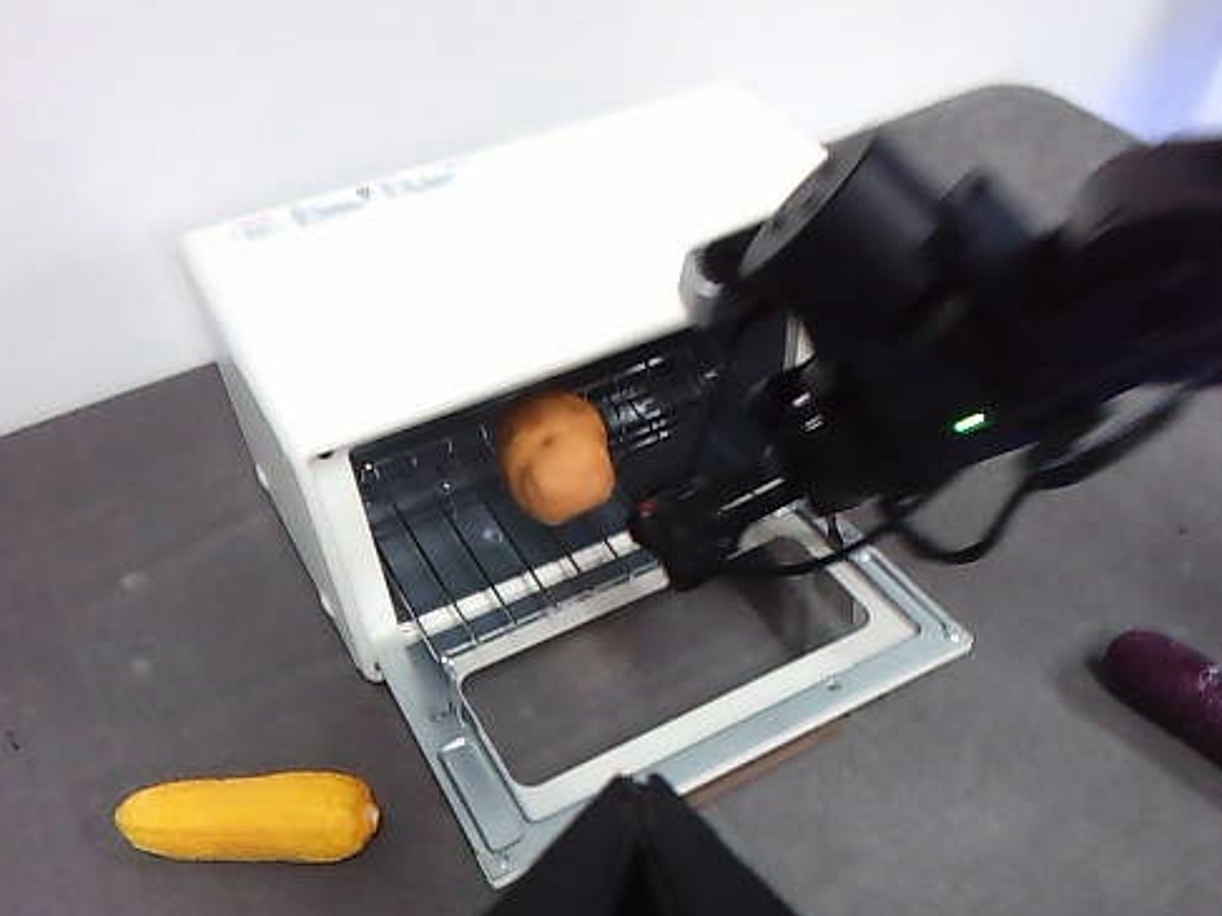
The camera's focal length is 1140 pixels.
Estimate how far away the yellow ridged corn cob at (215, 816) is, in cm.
58.5
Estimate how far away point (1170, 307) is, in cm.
35.7
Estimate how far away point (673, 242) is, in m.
0.60
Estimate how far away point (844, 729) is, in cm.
63.9
